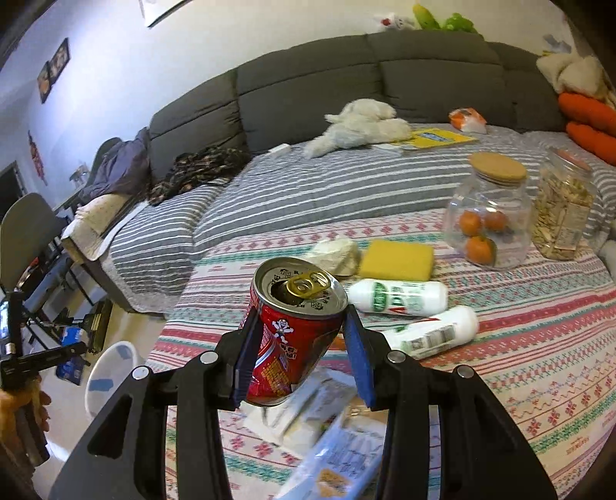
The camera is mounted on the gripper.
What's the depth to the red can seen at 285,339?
about 10.9 centimeters

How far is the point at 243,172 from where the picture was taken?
about 72.4 centimeters

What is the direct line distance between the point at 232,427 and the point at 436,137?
about 69.4 centimeters

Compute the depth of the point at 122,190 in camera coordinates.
about 81.1 centimeters

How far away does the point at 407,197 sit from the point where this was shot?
about 37.3 centimeters

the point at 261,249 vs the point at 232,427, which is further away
the point at 261,249

